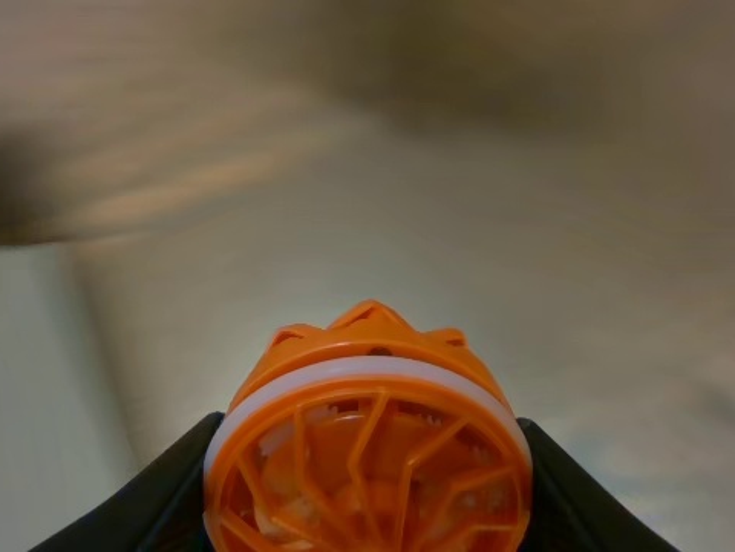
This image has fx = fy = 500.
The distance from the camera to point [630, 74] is 23.5 cm.
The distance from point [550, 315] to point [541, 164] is 7.4 cm.
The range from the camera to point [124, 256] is 26.6 cm.
